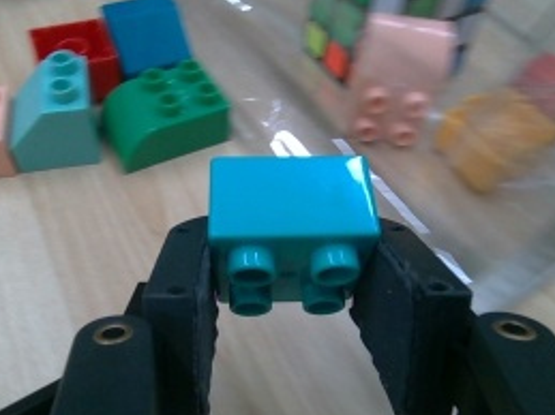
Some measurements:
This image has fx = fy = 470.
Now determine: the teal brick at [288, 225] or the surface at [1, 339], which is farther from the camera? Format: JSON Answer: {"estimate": "surface at [1, 339]"}
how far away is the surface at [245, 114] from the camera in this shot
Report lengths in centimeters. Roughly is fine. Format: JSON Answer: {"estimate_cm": 21}
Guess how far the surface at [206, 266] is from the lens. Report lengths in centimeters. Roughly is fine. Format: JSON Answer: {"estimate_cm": 8}
